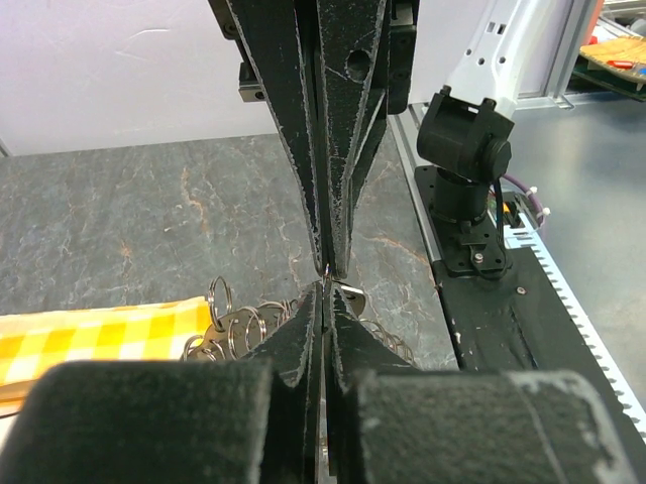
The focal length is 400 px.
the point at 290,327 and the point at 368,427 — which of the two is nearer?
the point at 368,427

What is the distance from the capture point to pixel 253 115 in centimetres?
69.6

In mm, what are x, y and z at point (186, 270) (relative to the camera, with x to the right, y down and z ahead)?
(-166, 32, 460)

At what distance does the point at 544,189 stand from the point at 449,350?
0.287m

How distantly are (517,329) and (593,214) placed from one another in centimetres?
21.1

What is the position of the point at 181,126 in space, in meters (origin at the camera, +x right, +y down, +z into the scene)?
(-0.265, -0.210, 0.708)

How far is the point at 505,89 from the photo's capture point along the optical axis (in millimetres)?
358

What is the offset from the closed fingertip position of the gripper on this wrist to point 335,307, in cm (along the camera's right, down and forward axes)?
(0.4, 0.1, -3.0)

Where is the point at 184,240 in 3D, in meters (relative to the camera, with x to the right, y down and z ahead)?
(-0.183, -0.003, 0.499)

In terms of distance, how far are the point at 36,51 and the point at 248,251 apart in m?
0.500

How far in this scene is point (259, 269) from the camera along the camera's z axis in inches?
17.83

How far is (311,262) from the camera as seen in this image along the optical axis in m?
0.455

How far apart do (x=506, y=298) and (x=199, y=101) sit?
57.5 cm

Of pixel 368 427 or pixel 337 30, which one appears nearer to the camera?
pixel 368 427

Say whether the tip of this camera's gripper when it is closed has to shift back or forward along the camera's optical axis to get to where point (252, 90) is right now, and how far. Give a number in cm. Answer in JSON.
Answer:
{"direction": "forward", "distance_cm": 3.1}

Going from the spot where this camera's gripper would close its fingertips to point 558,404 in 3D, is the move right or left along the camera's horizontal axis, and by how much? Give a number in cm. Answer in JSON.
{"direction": "right", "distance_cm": 2.0}

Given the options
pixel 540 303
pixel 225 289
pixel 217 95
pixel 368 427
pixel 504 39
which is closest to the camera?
pixel 368 427

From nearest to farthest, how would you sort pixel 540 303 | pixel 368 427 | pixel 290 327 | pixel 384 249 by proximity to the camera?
pixel 368 427 < pixel 290 327 < pixel 540 303 < pixel 384 249

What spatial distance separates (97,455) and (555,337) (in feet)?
1.336

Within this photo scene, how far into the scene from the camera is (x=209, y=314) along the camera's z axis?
0.395 meters

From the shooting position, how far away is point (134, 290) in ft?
1.456

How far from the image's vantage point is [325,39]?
119 millimetres

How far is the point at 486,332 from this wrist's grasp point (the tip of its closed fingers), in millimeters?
277

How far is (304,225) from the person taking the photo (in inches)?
19.82

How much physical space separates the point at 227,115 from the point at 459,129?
0.453m

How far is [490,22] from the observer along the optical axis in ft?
1.178

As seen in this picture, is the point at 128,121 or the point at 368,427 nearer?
the point at 368,427
